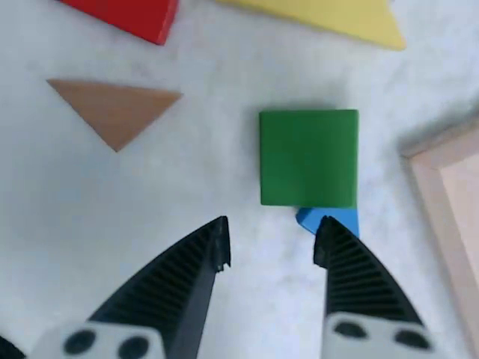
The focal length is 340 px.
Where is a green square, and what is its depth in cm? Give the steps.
Pixel: (307, 156)
Opposite edges: (260, 158), (356, 158)
Apparent span = 356 − 260 = 96 px
Actual span ≈ 3.5 cm
Distance from the camera = focal length × actual span / apparent span = 340 × 3.5 / 96 = 12.4 cm
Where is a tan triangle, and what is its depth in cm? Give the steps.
Pixel: (111, 108)
Opposite edges: (107, 144), (114, 85)
Apparent span = √((114 − 107)² + (144 − 85)²) = 59 px
Actual span ≈ 2.2 cm
Distance from the camera = focal length × actual span / apparent span = 340 × 2.2 / 59 = 12.7 cm
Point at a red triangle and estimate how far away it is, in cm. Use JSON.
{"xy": [127, 15], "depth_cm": 11.3}
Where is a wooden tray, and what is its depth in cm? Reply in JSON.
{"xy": [442, 202], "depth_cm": 14.7}
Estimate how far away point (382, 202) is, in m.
0.15
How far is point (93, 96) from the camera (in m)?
0.12
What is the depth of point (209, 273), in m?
0.11
